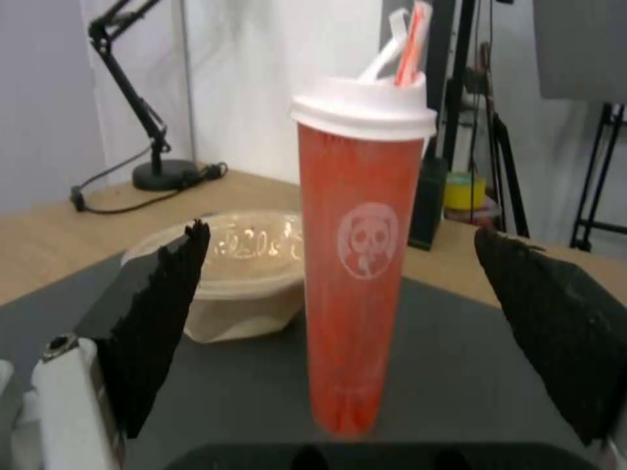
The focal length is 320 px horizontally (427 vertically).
From where the picture was taken, the spot at pixel (241, 235) is about 38 centimeters away.
From where the picture was taken, the spot at pixel (208, 141) is about 90 centimeters away.
From where the picture was taken, the spot at pixel (491, 110) is about 211 centimeters away.
From where the picture was taken, the spot at pixel (566, 104) is about 208 centimeters away.
From where the picture was taken, the spot at pixel (206, 416) is about 26 centimeters away.
